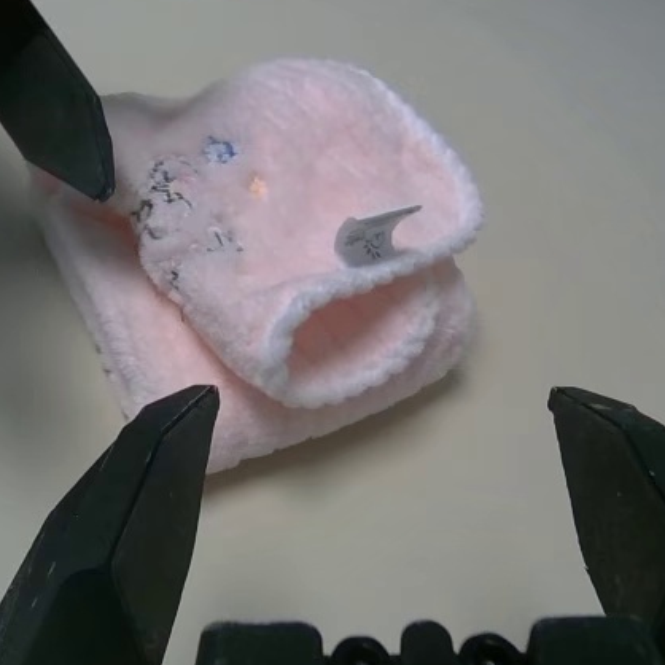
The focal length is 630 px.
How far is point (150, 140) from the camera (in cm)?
21.3
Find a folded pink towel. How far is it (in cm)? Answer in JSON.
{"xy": [276, 287], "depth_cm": 19.0}
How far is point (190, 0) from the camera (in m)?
0.419
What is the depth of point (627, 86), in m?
0.570
